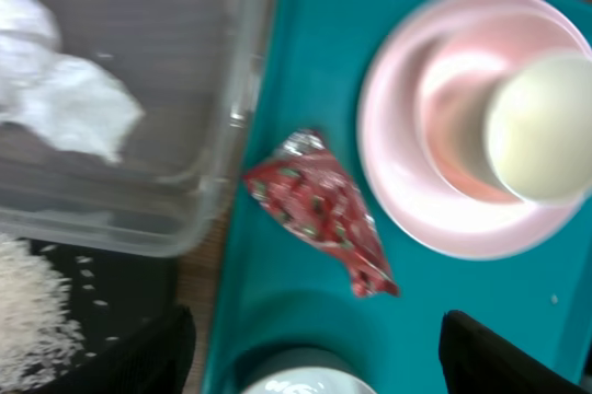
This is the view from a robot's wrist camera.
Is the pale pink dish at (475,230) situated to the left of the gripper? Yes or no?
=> no
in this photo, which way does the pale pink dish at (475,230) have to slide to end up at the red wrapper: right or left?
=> left
